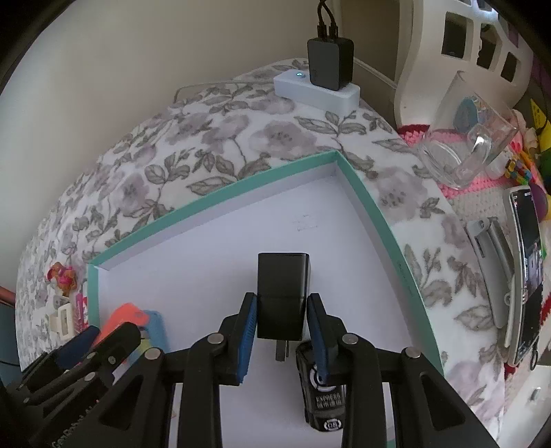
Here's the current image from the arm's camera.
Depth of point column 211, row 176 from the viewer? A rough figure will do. approx. 0.22 m
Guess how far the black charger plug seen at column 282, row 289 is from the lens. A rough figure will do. approx. 0.12 m
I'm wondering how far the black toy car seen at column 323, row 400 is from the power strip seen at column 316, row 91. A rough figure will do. approx. 0.30 m
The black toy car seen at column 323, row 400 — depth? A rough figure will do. approx. 0.10 m
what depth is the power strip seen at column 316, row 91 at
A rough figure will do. approx. 0.21 m
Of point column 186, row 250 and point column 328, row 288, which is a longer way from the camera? point column 186, row 250
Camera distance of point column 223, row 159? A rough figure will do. approx. 0.22 m
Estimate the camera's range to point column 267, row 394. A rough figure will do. approx. 0.13 m
